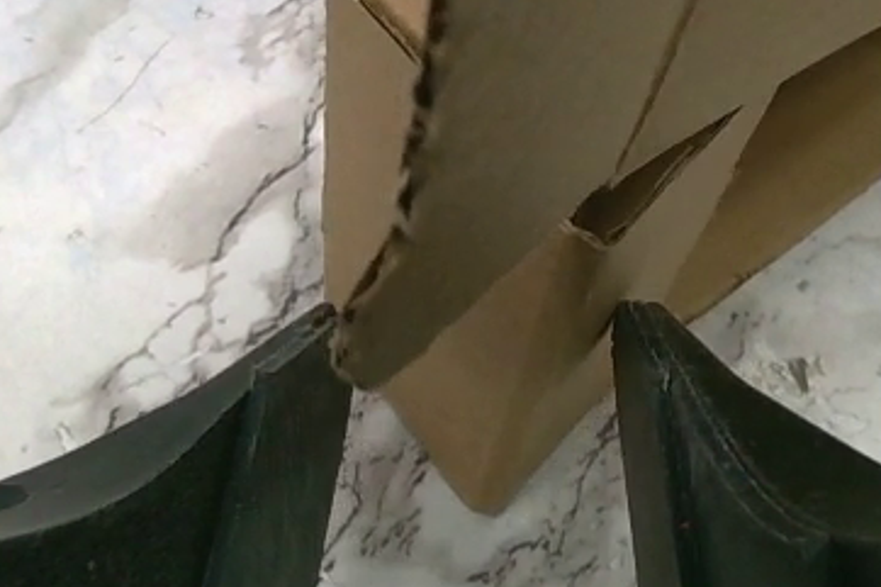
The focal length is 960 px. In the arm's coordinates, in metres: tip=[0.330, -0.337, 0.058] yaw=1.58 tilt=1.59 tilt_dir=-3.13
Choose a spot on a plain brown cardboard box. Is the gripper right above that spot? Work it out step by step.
Plain brown cardboard box: pixel (514, 373)
Where the gripper would land: (481, 323)
Gap right in the picture ≈ 0.005 m
Gap up in the picture ≈ -0.011 m
Picture right, in the arm's axes = (cos(yaw), sin(yaw)) = (cos(1.58), sin(1.58)) = (-0.009, 1.000)
Picture up, in the arm's axes = (-sin(yaw), cos(yaw)) = (-1.000, -0.009)
Move = gap right * picture right + gap up * picture up = 0.005 * (-0.009, 1.000) + (-0.011) * (-1.000, -0.009) = (0.011, 0.005) m
Target = tip + move = (0.330, -0.337) + (0.011, 0.005) = (0.341, -0.332) m
Distance to move = sqrt(0.011^2 + 0.005^2) = 0.012 m
Lined up (within 0.02 m)? 0.012 < 0.02, so yes
